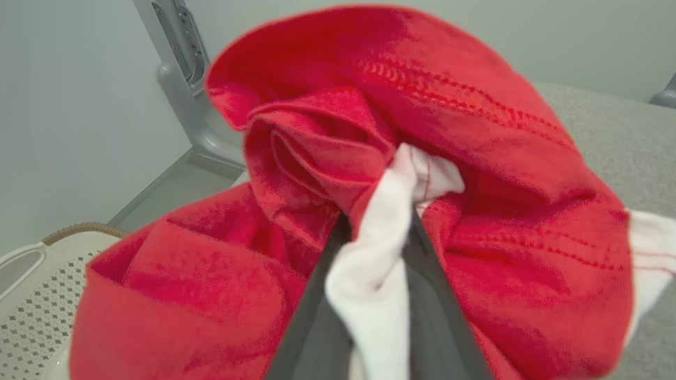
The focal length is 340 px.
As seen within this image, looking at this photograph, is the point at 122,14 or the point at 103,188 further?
the point at 103,188

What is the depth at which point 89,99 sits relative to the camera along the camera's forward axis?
491mm

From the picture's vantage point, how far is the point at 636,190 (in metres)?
0.189

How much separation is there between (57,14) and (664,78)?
850 millimetres

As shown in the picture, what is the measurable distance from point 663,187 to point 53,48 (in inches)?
24.69

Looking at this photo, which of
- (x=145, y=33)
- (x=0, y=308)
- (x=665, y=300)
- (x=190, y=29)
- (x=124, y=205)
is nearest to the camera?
(x=665, y=300)

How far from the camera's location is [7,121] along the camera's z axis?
1.362 feet

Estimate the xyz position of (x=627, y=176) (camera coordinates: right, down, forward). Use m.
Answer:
(0.184, -0.009, 0.197)

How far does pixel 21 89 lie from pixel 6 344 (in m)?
0.324

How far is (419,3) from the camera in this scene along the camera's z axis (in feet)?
1.840

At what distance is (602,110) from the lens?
24.8 centimetres

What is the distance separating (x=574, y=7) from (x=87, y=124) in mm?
729

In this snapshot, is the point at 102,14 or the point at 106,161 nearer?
the point at 102,14

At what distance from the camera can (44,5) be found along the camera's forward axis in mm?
406

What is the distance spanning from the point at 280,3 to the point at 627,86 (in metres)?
0.648

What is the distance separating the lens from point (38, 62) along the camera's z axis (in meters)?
0.421

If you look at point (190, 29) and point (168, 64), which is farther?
point (190, 29)

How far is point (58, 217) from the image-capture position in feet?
1.670

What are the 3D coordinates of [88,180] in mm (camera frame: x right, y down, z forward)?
(-373, -14, 531)

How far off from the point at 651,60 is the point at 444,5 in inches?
12.98

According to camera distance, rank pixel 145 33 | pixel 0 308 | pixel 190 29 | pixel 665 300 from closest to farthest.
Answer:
1. pixel 665 300
2. pixel 0 308
3. pixel 145 33
4. pixel 190 29

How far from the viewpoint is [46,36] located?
419 millimetres

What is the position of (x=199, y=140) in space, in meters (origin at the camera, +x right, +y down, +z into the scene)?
(-0.272, -0.098, 0.693)
